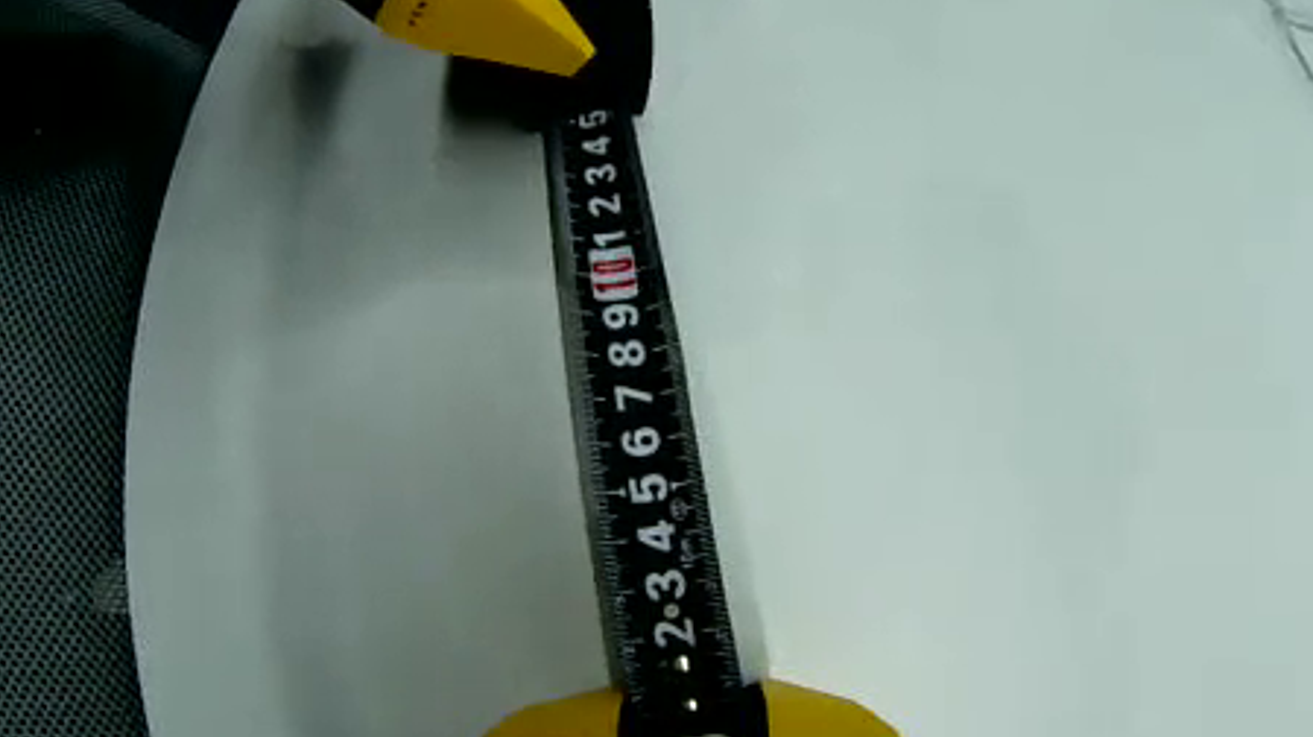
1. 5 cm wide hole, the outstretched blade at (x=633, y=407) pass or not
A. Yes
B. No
A
